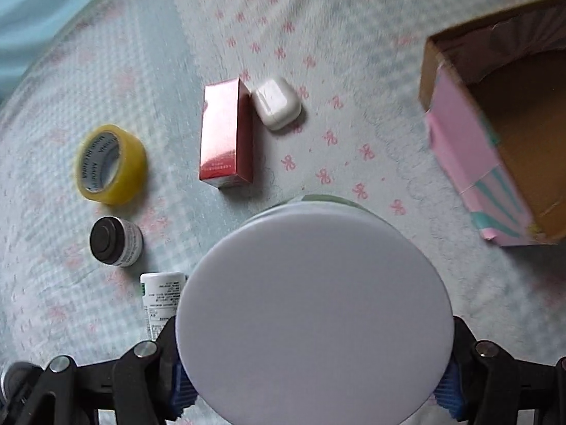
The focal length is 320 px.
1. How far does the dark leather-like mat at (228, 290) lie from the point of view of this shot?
not in frame
2. Find a white earbud case and give the pixel.
(276, 103)
